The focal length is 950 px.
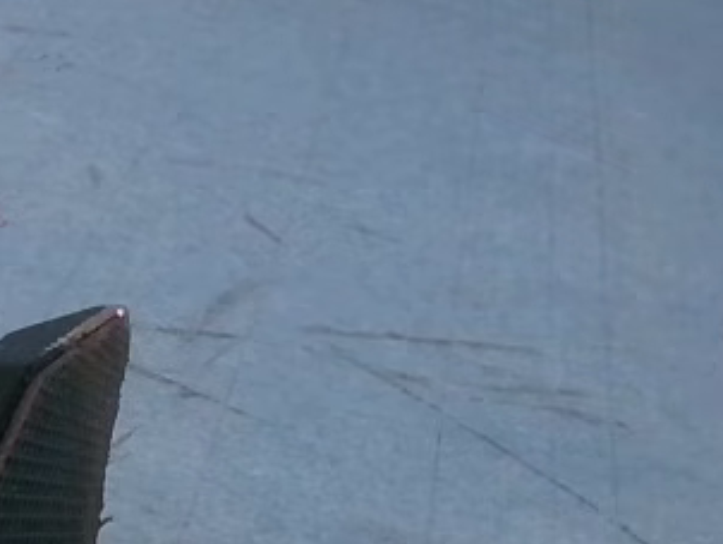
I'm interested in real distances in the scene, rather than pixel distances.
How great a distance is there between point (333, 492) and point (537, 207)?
0.324 feet

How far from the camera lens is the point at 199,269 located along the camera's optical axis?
0.637 feet

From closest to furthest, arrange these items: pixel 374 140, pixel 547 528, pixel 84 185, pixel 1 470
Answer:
pixel 1 470 < pixel 547 528 < pixel 84 185 < pixel 374 140

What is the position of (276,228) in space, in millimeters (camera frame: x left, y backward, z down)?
(19, -207, -9)

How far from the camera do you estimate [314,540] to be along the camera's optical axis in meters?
0.16

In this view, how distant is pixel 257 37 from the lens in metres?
0.26

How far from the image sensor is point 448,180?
23.2 cm

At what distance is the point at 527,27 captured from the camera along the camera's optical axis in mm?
298

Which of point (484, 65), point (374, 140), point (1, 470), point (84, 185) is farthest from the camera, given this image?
point (484, 65)

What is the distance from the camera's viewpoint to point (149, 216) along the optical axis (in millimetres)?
202

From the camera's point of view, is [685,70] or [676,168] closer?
[676,168]

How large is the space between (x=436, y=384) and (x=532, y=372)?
2.1cm

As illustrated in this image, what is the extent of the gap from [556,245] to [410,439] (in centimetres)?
7.0

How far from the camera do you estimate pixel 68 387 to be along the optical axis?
8.5 cm

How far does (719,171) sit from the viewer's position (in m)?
0.26

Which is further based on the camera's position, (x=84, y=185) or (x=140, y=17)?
(x=140, y=17)

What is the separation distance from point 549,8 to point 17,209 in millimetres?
192

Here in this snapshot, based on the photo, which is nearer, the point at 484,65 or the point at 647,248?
the point at 647,248

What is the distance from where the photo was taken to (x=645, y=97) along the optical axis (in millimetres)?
281

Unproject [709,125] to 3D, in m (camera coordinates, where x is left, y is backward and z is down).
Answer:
(-0.101, -0.278, -0.043)

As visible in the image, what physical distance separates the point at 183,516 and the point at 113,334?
6.4 centimetres

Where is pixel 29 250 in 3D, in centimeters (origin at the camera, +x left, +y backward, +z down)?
(6.7, -18.8, -0.4)

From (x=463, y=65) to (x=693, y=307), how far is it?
0.321ft
